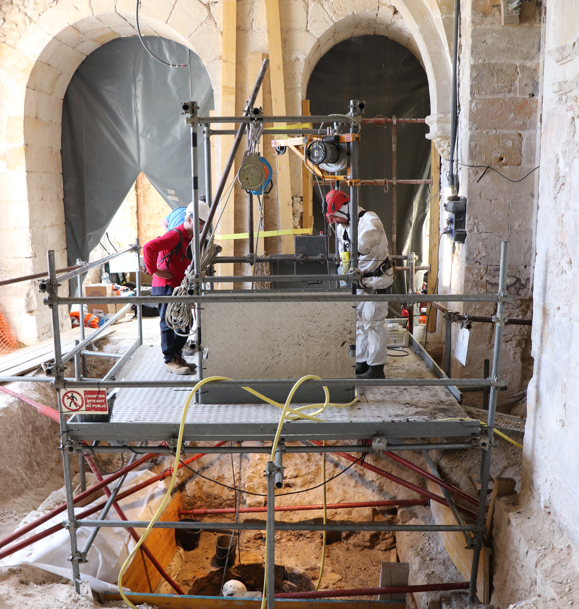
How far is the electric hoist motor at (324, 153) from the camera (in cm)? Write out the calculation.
Edge pixels: (305, 153), (347, 153)
True span ≈ 31.6 cm
Span in pixels = 347 - 305 = 42 px
Focal length ≈ 540 px
Depth = focal length · true span / span in pixels = 540 · 31.6 / 42 = 406.3 cm
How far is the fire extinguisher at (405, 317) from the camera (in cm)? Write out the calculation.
Edge pixels: (404, 303), (406, 328)
True span ≈ 35.8 cm
Span in pixels = √((406 - 404)² + (328 - 303)²) = 25 px
Depth = focal length · true span / span in pixels = 540 · 35.8 / 25 = 773.3 cm
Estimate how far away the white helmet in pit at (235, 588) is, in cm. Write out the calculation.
Edge pixels: (222, 588), (246, 588)
True span ≈ 21.5 cm
Span in pixels = 246 - 222 = 24 px
Depth = focal length · true span / span in pixels = 540 · 21.5 / 24 = 483.8 cm
